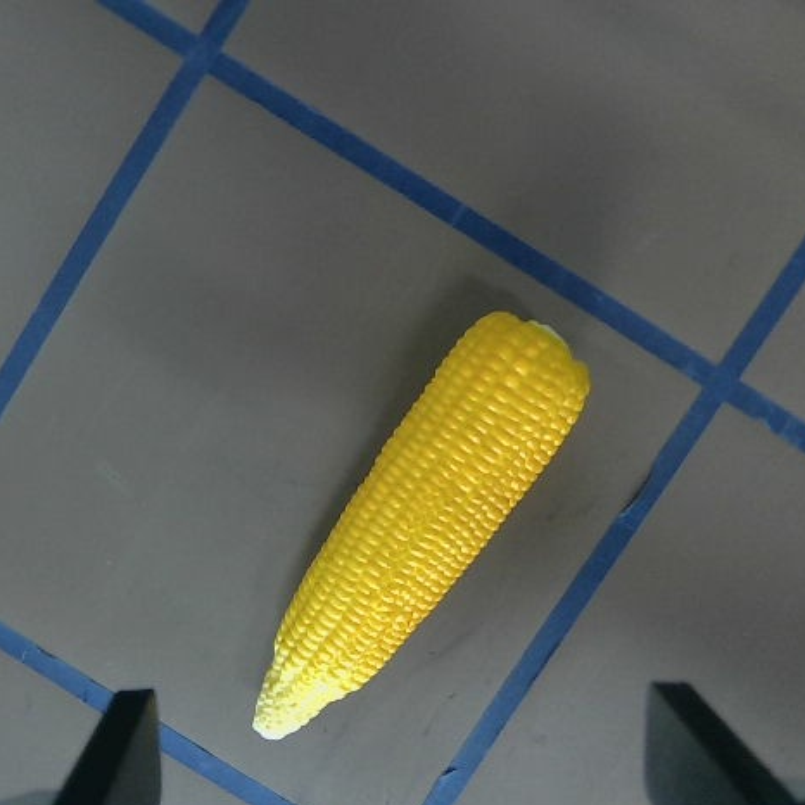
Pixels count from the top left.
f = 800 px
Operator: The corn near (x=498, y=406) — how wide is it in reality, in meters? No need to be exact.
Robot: Roughly 0.05 meters.
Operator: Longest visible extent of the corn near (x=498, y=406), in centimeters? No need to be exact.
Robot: Around 18 centimeters, longest side.
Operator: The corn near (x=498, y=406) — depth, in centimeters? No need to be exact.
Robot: That's 27 centimeters.
